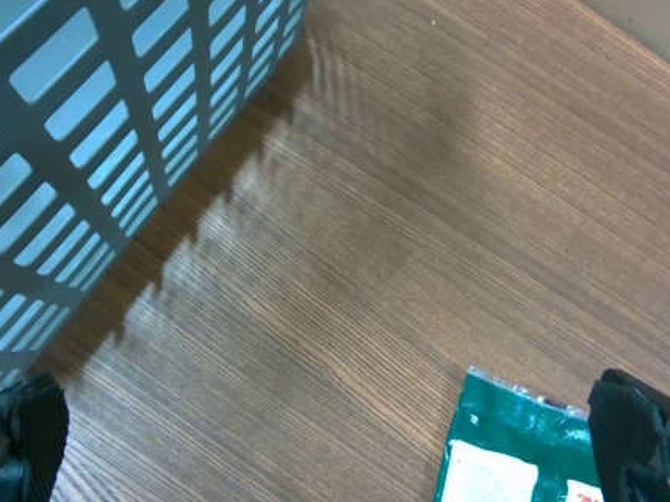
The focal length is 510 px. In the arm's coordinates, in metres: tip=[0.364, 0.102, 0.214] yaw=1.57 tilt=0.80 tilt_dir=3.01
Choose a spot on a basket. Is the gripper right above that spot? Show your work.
Basket: at (64, 111)
Where the gripper would land: (281, 397)
Offset right in the image ≈ -0.074 m
Offset up in the image ≈ 0.079 m
Image right, in the arm's axes = (cos(yaw), sin(yaw)) = (cos(1.57), sin(1.57)) = (0.001, 1.000)
Image up, in the arm's axes = (-sin(yaw), cos(yaw)) = (-1.000, 0.001)
Move = offset right × image right + offset up × image up = -0.074 × (0.001, 1.000) + 0.079 × (-1.000, 0.001) = (-0.079, -0.074) m
Target = tip + move = (0.364, 0.102) + (-0.079, -0.074) = (0.285, 0.028) m
Distance to move = √((-0.079)² + (-0.074)²) = 0.108 m
Lined up (within 0.02 m)? 0.108 ≥ 0.02, so no
